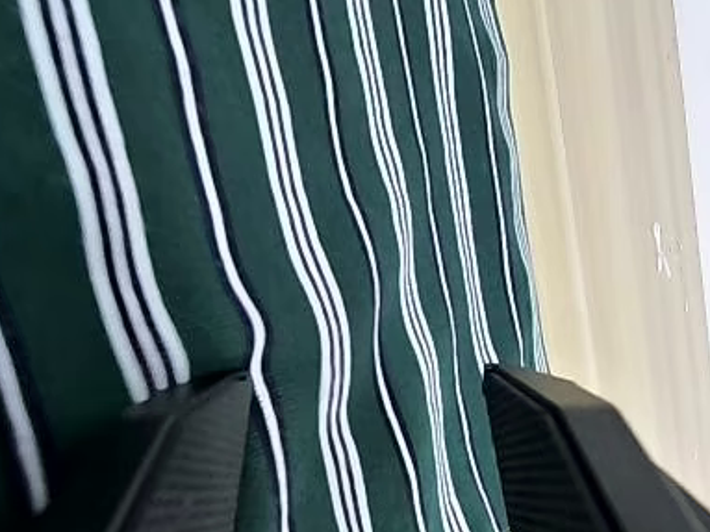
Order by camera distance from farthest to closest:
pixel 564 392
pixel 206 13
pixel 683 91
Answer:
pixel 683 91
pixel 206 13
pixel 564 392

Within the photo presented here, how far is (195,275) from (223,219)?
12 millimetres

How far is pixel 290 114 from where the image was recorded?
0.410 feet

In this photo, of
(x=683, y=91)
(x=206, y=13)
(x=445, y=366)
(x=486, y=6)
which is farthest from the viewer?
(x=683, y=91)

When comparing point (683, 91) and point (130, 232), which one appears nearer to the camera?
point (130, 232)

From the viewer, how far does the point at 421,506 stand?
0.142 meters

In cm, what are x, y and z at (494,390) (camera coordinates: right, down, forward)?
(2.3, 2.0, 8.9)

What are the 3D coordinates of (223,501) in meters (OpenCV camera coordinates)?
(-0.020, 0.035, 0.083)

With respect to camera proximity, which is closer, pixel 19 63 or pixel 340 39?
pixel 19 63

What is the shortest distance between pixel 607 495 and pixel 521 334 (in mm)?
165

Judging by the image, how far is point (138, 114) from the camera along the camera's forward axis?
0.095 metres

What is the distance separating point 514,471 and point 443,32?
0.498 ft

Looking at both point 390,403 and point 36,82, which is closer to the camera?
point 36,82

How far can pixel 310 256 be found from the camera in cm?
12.2

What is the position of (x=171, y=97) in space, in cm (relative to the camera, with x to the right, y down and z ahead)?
(-3.1, -2.8, 10.1)

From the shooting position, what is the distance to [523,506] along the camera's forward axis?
7.7 cm

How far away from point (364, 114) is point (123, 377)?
0.091 metres

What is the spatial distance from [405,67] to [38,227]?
116mm

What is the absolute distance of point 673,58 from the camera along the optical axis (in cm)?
52.2

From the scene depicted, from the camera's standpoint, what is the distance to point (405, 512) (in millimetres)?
136

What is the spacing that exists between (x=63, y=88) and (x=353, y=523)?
99mm

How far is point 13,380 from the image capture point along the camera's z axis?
76 mm

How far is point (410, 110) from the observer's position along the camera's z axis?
16.7cm
